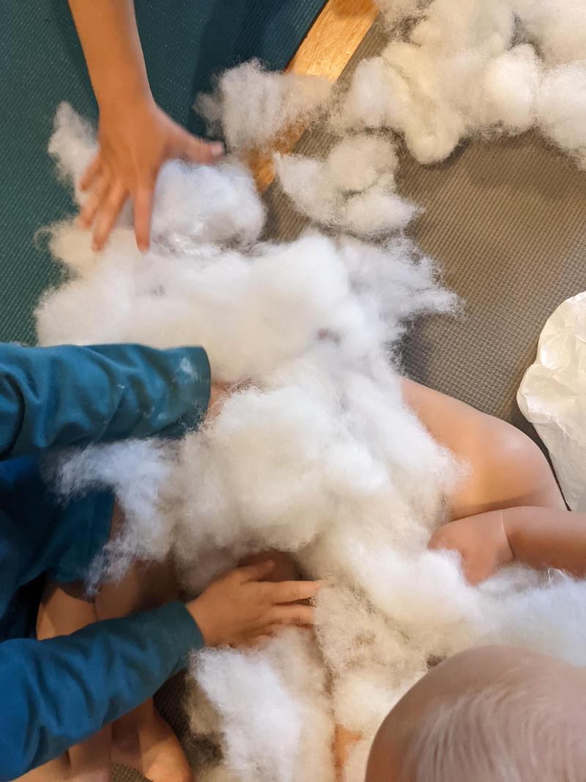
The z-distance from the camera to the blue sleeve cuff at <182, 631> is 0.71 m.
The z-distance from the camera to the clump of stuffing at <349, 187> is 0.83 m.
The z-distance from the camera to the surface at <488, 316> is 0.83 m.
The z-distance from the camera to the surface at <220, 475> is 0.73 m.
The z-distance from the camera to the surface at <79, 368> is 0.63 m.
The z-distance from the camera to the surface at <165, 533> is 0.74 m.
